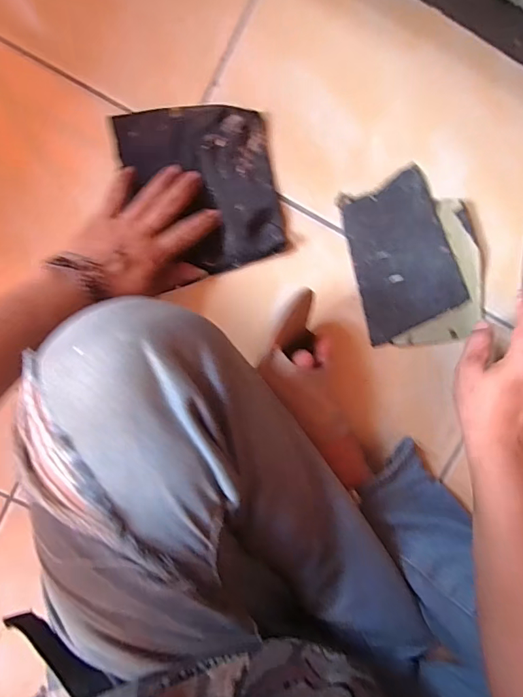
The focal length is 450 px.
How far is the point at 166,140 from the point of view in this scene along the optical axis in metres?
0.427

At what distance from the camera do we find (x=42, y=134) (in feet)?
1.384

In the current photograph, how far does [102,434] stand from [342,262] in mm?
299

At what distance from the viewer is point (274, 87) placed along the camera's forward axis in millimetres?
428

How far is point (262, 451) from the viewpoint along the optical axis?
293 millimetres

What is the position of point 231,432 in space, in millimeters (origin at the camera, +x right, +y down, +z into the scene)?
(-18, 49, 263)

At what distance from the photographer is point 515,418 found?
0.375 m

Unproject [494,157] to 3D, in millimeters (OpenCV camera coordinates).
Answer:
(234, -192, 452)

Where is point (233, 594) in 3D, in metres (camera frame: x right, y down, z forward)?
(-0.019, 0.166, 0.305)

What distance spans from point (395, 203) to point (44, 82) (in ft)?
1.141

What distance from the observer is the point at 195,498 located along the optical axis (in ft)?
0.837

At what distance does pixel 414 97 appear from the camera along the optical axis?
0.434 m

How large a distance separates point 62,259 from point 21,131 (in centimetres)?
15.8

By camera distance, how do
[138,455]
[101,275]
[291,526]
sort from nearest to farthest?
[138,455] → [291,526] → [101,275]

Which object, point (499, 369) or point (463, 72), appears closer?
point (499, 369)

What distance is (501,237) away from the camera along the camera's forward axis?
1.503ft

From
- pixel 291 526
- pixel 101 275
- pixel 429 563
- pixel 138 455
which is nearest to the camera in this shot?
pixel 138 455

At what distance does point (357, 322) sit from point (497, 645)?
28.9cm

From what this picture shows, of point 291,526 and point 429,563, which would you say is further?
point 429,563

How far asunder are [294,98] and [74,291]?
0.903ft

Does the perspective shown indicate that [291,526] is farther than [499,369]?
No

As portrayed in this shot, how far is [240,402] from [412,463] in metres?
0.251

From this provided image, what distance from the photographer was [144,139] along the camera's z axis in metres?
0.425
